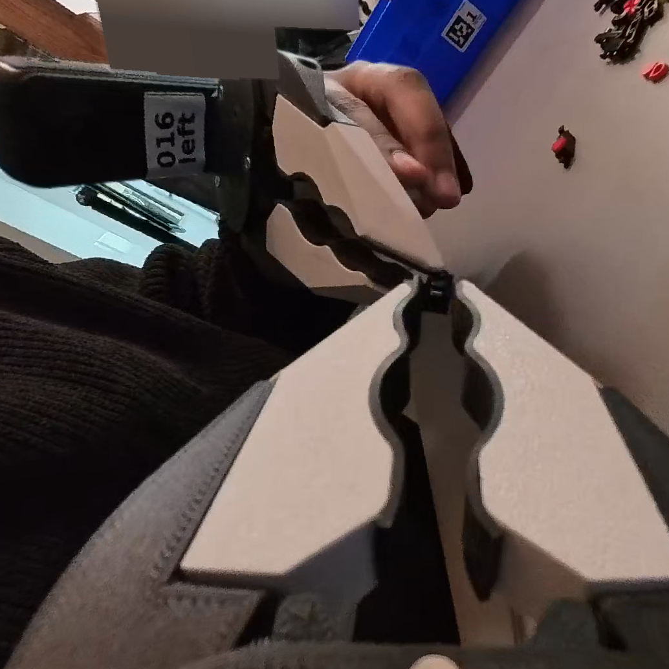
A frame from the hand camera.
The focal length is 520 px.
30 centimeters: is the surface at x=339, y=158 farther than that from the camera? Yes or no?
No.

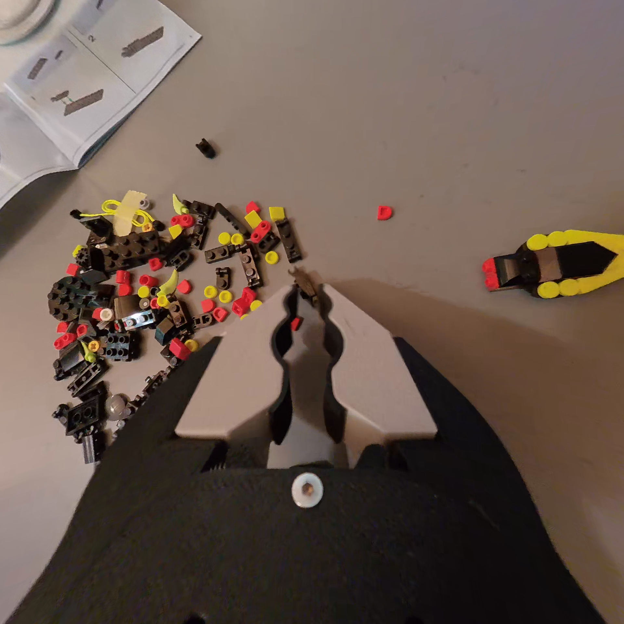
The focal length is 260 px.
40 centimeters: is the surface at x=191, y=161 farther than that from the camera? Yes or no?
No.

